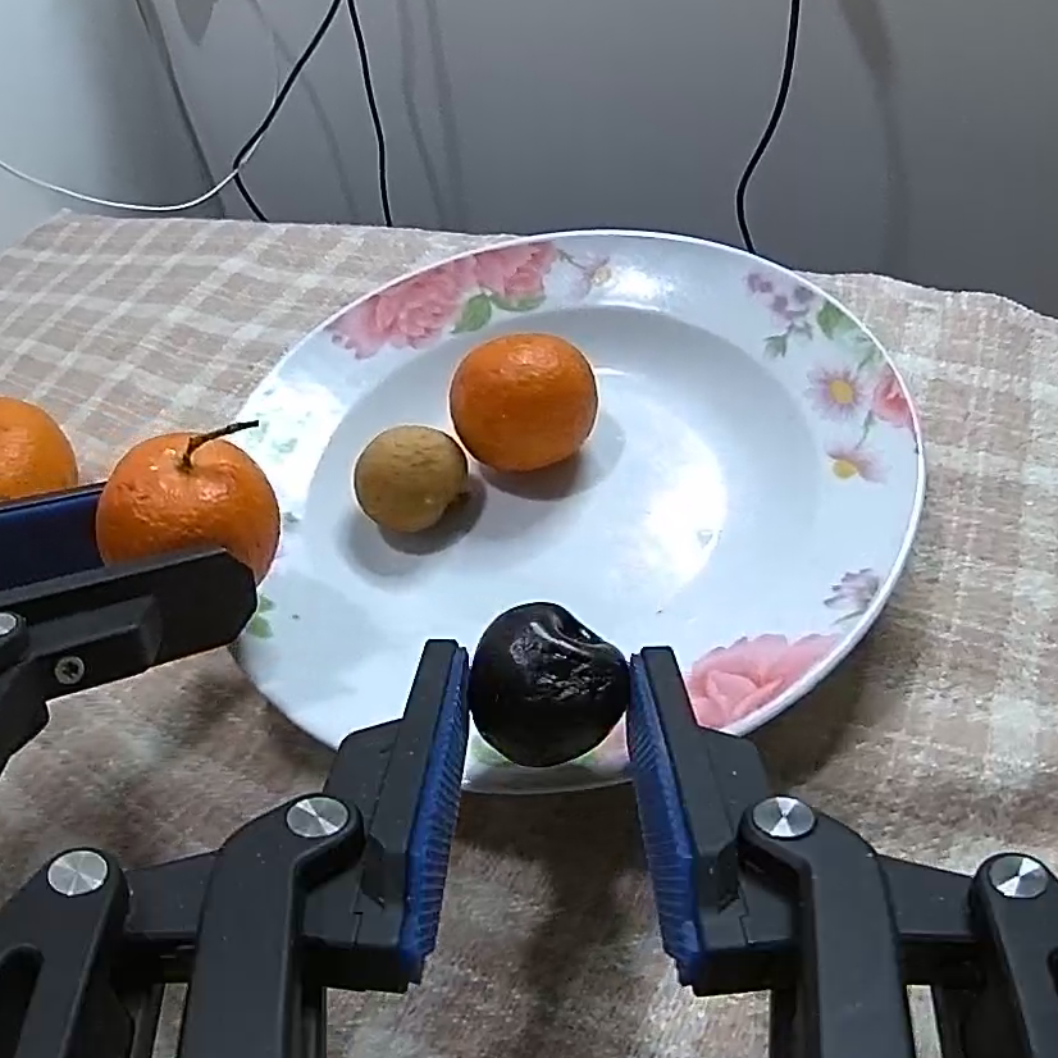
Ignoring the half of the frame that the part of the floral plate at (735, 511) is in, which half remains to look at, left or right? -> Left
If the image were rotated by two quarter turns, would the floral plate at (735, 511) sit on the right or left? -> Left
